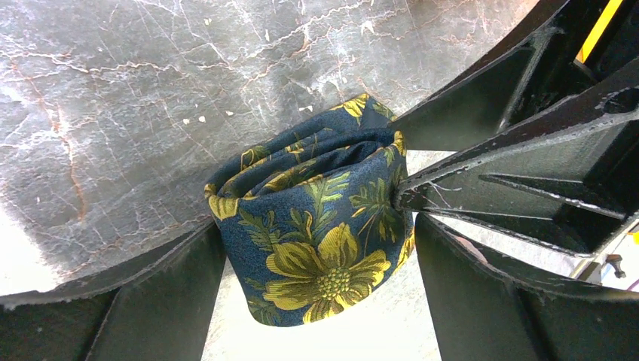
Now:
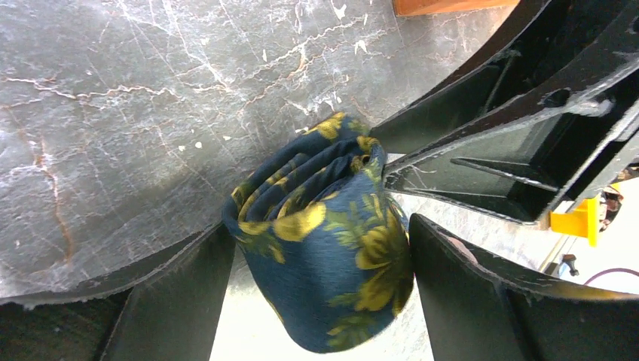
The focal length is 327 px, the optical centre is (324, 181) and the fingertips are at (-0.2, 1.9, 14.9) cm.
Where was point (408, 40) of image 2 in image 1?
[420, 21]
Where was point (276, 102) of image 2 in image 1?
[278, 80]
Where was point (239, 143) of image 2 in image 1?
[241, 118]
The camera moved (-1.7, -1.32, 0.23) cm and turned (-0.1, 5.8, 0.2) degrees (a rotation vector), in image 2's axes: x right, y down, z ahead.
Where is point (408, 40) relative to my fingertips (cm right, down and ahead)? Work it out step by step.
Match in image 1: (420, 21)
Lens distortion: small
Without the rotation = (420, 21) rotated by (0.1, -5.8, -0.2) degrees = (384, 24)
Shift in x = 384 − 408 = -24 px
Pixels from centre = 384 − 324 = 60 px
Depth = (focal length × move right − pixels from centre × move ahead) ÷ shift = (327 × (-1.7) − 60 × 0.23) ÷ (-24) = (-555.9 − 13.8) ÷ (-24) = -569.7 ÷ (-24) = 23.7 cm
Right of the camera ≈ 6.2 cm
Down from the camera ≈ -10.4 cm
Offset = (right, down, depth) − fingertips = (6.2, -10.4, 23.7) − (-0.2, 1.9, 14.9) = (6.4, -12.3, 8.8) cm
Between the fingers? no
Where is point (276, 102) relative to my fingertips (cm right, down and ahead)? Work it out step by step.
Match in image 1: (278, 80)
Lens distortion: small
Without the rotation = (278, 80) rotated by (0.1, -5.8, -0.2) degrees = (243, 78)
Shift in x = 243 − 276 = -33 px
Pixels from centre = 243 − 324 = -81 px
Depth = (focal length × move right − pixels from centre × move ahead) ÷ shift = (327 × (-1.7) − (-81) × 0.23) ÷ (-33) = (-555.9 − (-18.63)) ÷ (-33) = -537.27 ÷ (-33) = 16.3 cm
Right of the camera = (x − centre x) × depth ÷ focal length = (276 − 324) × 16.3 ÷ 327 = -2.4 cm
Down from the camera = (y − centre y) × depth ÷ focal length = (102 − 181) × 16.3 ÷ 327 = -3.9 cm
Offset = (right, down, depth) − fingertips = (-2.4, -3.9, 16.3) − (-0.2, 1.9, 14.9) = (-2.2, -5.8, 1.4) cm
Between the fingers? no
